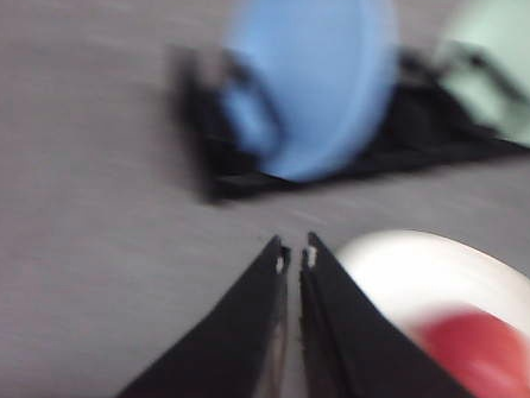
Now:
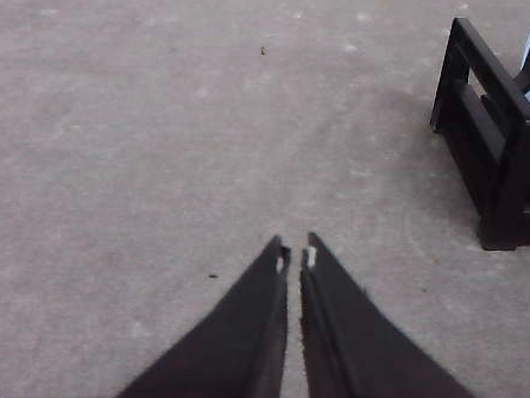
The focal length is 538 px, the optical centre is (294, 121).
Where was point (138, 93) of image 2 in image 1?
out of view
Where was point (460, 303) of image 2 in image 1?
[189, 248]
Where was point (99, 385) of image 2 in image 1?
out of view
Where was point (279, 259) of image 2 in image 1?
on the gripper
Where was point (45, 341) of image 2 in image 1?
out of view
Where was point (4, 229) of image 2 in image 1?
out of view
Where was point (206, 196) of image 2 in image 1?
[7, 200]
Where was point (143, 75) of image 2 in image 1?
out of view
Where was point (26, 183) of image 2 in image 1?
out of view
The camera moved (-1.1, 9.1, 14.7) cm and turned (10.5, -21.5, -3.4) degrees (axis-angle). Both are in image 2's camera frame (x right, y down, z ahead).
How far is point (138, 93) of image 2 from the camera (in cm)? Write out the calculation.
Same point in image 1: out of view, so can't triangulate
Depth ≈ 39.9 cm
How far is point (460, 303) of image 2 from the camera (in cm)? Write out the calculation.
Same point in image 1: (189, 248)
Lens distortion: small
Corrected for the turn = (189, 248) rotated by (-10.5, 21.5, 3.4) degrees = (383, 357)
Disparity in x = 383 − 460 = -77 px
Pixels from centre = 383 − 294 = 89 px
Depth = (focal length × move right − pixels from centre × move ahead) ÷ disparity = (538 × (-1.1) − 89 × 14.7) ÷ (-77) = (-591.8 − 1308.3) ÷ (-77) = -1900.1 ÷ (-77) = 24.7 cm
